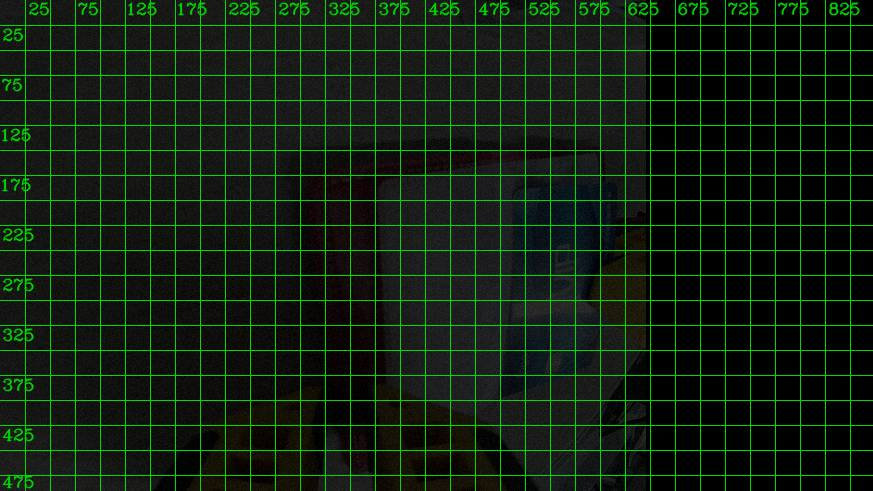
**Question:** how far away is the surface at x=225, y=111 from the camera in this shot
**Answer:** ~71 millimeters

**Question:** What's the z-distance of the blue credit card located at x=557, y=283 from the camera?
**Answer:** ~104 millimeters

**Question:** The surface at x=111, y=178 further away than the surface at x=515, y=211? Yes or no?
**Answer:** no

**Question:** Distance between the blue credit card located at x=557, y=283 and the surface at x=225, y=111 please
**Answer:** ~122 millimeters

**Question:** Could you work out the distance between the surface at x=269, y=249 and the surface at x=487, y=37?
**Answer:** ~107 millimeters

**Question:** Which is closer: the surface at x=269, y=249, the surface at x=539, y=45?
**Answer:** the surface at x=269, y=249

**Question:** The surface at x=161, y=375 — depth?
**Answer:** ~73 millimeters

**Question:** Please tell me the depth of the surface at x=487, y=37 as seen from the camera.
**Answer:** ~98 millimeters

